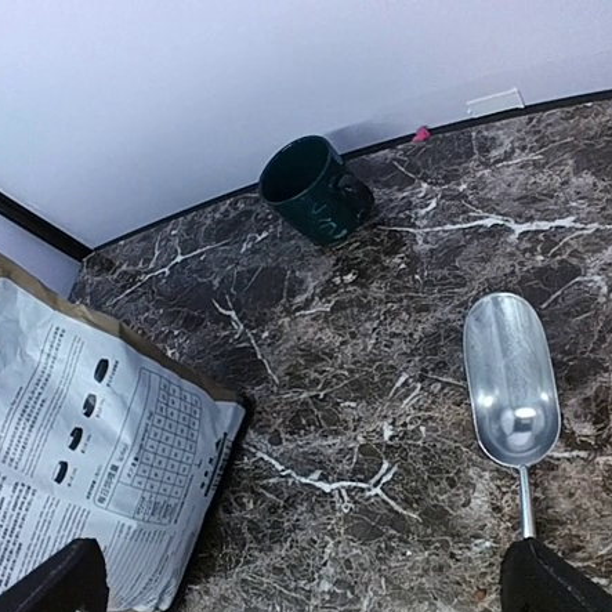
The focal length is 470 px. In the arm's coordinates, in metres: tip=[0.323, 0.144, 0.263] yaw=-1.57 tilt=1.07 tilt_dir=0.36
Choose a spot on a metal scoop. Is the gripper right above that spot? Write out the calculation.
Metal scoop: at (510, 373)
Going straight down, the gripper lands at: (509, 562)
Offset right in the image ~ 0.027 m
Offset up in the image ~ 0.117 m
Image right, in the arm's axes = (cos(yaw), sin(yaw)) = (cos(-1.57), sin(-1.57)) = (0.001, -1.000)
Image up, in the arm's axes = (-sin(yaw), cos(yaw)) = (1.000, 0.001)
Move = offset right * image right + offset up * image up = 0.027 * (0.001, -1.000) + 0.117 * (1.000, 0.001) = (0.117, -0.027) m
New position = tip + move = (0.323, 0.144) + (0.117, -0.027) = (0.440, 0.117) m
Length of the move = sqrt(0.117**2 + (-0.027)**2) = 0.120 m
Lined up (within 0.02 m)? 0.120 >= 0.02, so no
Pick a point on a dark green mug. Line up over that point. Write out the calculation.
Dark green mug: at (319, 183)
Going straight down, the gripper lands at: (509, 562)
Offset right in the image ~ -0.094 m
Offset up in the image ~ 0.330 m
Image right, in the arm's axes = (cos(yaw), sin(yaw)) = (cos(-1.57), sin(-1.57)) = (0.001, -1.000)
Image up, in the arm's axes = (-sin(yaw), cos(yaw)) = (1.000, 0.001)
Move = offset right * image right + offset up * image up = -0.094 * (0.001, -1.000) + 0.330 * (1.000, 0.001) = (0.330, 0.094) m
New position = tip + move = (0.323, 0.144) + (0.330, 0.094) = (0.653, 0.238) m
Length of the move = sqrt(0.330**2 + 0.094**2) = 0.343 m
Lined up to begin with (within 0.02 m)? 0.343 >= 0.02, so no
